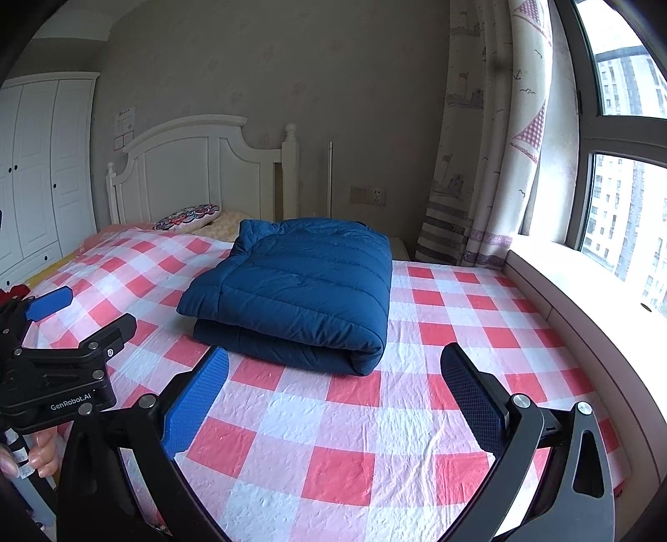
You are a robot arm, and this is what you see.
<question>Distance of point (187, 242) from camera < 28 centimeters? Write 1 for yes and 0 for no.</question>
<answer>0</answer>
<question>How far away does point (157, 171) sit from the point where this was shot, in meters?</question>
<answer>1.230 meters</answer>
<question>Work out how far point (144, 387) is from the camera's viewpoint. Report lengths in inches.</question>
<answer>9.4 inches</answer>
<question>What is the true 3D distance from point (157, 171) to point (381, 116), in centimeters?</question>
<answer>134.8 centimeters</answer>
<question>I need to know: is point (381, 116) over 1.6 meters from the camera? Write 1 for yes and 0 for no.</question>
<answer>0</answer>
